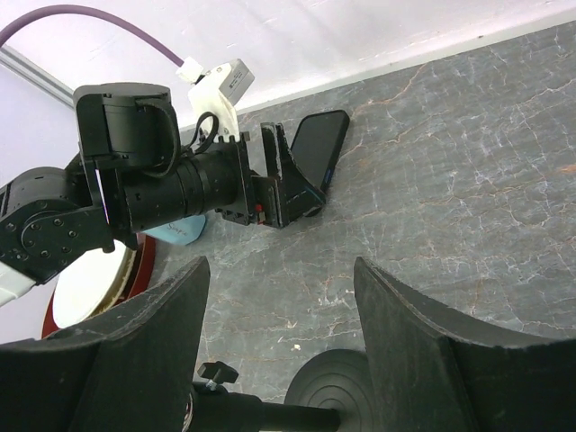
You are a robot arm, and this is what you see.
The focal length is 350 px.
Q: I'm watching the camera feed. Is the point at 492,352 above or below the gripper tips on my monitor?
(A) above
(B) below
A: B
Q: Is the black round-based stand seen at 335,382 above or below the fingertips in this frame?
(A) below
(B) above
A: A
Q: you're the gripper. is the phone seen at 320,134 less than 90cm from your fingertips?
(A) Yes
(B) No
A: A
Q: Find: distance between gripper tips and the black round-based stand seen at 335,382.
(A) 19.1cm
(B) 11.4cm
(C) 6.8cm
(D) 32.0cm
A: A
